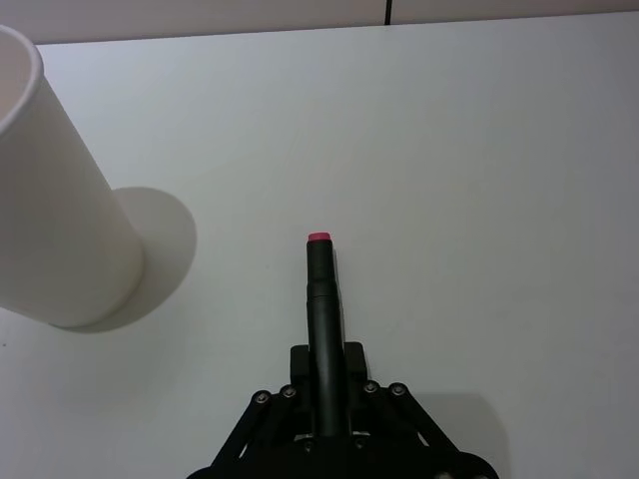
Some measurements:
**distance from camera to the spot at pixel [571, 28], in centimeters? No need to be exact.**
32 centimeters.

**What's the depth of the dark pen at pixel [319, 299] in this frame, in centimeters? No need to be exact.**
18 centimeters.

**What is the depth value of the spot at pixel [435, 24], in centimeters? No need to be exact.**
33 centimeters.

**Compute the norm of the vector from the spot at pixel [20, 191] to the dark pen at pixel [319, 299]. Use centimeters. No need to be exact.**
12 centimeters.

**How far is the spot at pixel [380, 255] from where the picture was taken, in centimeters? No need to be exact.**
24 centimeters.

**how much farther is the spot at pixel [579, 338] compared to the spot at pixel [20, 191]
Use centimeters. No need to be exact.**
8 centimeters.

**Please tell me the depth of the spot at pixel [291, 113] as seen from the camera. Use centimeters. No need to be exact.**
29 centimeters.

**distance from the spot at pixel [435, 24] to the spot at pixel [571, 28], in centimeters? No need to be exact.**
11 centimeters.

